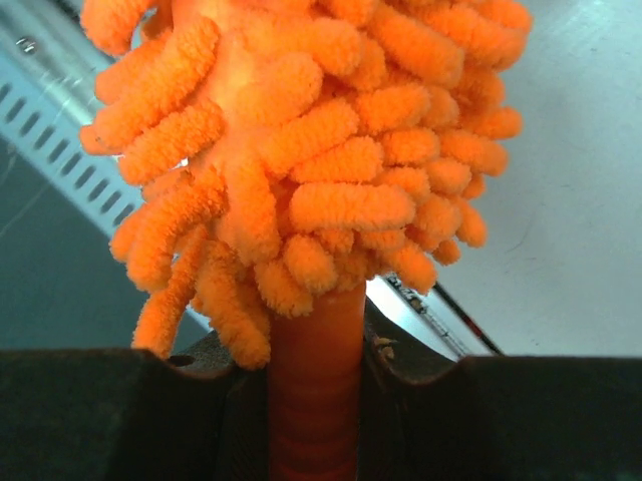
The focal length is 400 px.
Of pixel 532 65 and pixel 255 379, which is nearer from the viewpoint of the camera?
pixel 255 379

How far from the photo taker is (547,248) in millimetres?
246

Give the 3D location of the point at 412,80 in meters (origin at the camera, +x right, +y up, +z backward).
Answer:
(0.017, 0.030, -0.073)

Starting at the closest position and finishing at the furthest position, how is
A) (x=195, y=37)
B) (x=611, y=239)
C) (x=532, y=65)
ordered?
1. (x=195, y=37)
2. (x=532, y=65)
3. (x=611, y=239)

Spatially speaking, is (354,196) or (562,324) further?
(562,324)

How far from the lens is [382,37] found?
6.9cm

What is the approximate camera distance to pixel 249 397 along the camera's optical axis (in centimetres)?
7.1

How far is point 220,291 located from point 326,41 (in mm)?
47

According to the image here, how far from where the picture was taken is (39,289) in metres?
0.262

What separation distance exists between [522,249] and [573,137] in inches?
2.80

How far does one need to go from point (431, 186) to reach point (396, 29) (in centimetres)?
3.0

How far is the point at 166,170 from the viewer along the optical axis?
2.83 inches

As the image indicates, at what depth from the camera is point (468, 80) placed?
8.1cm

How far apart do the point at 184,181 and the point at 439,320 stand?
21.8 cm

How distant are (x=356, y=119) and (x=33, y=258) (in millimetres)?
273

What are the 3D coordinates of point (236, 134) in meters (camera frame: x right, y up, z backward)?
(-0.015, 0.019, -0.070)

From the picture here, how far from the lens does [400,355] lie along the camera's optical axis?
0.080 metres

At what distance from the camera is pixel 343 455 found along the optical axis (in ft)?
0.305

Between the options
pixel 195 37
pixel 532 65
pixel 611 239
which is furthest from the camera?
pixel 611 239

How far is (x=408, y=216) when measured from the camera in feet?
0.219

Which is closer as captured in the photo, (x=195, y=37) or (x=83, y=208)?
(x=195, y=37)

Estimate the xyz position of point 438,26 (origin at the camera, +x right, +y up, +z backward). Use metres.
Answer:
(0.022, 0.041, -0.074)

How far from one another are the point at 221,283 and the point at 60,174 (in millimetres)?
225
